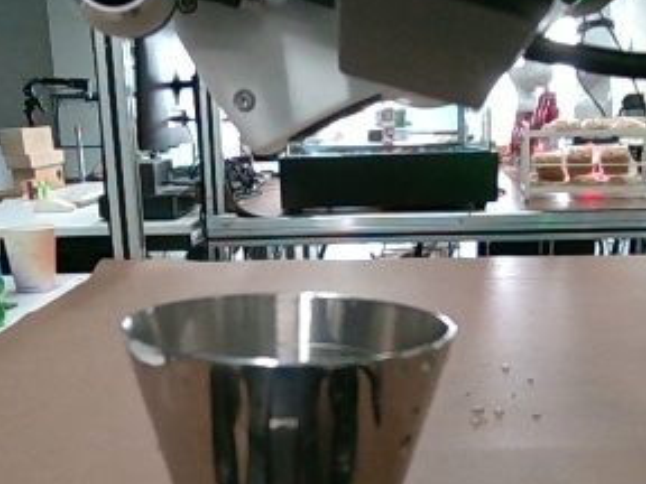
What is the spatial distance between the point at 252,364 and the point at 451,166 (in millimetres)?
1853

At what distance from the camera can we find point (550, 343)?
2.653ft

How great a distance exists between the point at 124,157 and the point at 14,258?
0.729ft

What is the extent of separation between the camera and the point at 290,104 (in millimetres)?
251

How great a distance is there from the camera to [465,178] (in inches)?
76.00

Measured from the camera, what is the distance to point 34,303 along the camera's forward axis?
112.0 cm

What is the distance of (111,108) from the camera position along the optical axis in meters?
1.298

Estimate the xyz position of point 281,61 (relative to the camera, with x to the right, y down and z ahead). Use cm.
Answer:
(-1.1, -4.9, 24.7)

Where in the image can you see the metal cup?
[285, 458]

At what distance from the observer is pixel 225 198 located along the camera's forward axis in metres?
2.033

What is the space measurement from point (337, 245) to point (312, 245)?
5.3 centimetres

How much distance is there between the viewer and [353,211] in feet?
6.431

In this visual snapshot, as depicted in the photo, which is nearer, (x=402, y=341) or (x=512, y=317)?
(x=402, y=341)

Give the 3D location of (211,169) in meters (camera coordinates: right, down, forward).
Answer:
(-0.250, -0.160, 2.011)

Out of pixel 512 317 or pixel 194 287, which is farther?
pixel 194 287

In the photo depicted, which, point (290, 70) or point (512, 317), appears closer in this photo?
point (290, 70)

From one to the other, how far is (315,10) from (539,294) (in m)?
0.839

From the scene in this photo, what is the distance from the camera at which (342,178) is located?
194.5 centimetres
